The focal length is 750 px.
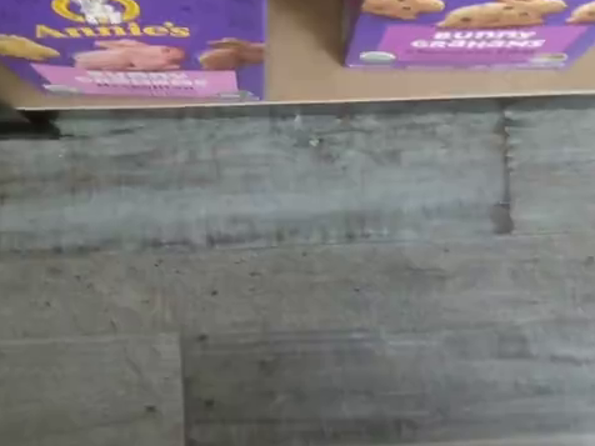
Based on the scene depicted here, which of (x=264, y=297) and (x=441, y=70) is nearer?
(x=441, y=70)

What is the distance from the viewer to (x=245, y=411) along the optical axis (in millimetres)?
529

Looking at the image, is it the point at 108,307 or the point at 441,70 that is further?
the point at 108,307

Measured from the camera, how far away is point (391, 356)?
535mm

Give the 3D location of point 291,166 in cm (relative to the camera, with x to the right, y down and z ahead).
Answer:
(-0.4, -4.1, 54.7)

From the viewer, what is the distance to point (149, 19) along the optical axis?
1.052 feet

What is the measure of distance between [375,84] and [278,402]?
229 millimetres

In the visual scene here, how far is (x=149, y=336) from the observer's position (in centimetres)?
53.3

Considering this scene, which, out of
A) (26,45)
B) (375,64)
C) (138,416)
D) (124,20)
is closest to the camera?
(124,20)

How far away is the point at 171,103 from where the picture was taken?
1.553ft

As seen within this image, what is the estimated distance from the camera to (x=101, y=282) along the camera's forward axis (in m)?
0.536

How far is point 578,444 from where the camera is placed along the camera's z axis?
53.2cm

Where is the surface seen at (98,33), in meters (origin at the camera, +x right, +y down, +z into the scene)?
(-0.087, -0.083, 0.333)

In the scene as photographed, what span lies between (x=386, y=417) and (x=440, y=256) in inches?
4.76

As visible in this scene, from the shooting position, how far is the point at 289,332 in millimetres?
535

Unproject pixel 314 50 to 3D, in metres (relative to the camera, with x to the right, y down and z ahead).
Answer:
(0.010, -0.108, 0.481)

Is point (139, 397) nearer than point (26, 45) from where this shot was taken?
No

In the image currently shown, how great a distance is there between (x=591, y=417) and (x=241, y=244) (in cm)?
27.5

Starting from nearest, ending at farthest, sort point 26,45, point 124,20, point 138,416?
point 124,20 → point 26,45 → point 138,416

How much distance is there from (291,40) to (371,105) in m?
0.095

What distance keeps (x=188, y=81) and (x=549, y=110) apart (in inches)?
10.92

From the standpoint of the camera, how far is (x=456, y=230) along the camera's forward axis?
0.545 metres

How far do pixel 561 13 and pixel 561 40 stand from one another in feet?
0.151
